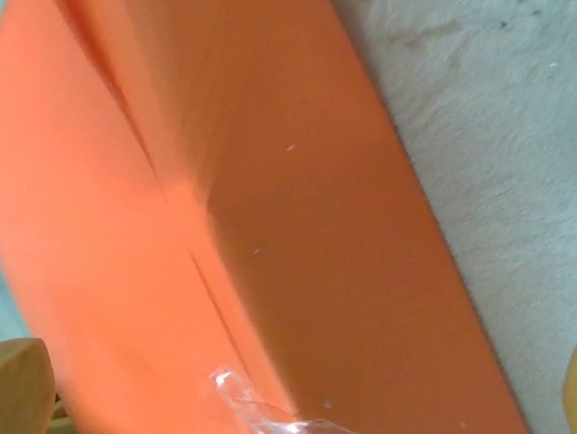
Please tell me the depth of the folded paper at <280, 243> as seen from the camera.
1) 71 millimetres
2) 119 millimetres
2
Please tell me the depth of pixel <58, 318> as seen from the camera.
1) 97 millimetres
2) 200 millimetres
2
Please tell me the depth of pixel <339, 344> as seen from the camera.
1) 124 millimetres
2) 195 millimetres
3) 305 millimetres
1
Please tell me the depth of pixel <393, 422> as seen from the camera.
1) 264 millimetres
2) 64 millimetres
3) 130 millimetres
3
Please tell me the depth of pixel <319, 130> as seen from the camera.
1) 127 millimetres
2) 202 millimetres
1
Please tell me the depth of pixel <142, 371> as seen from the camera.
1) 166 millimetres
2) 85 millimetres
1
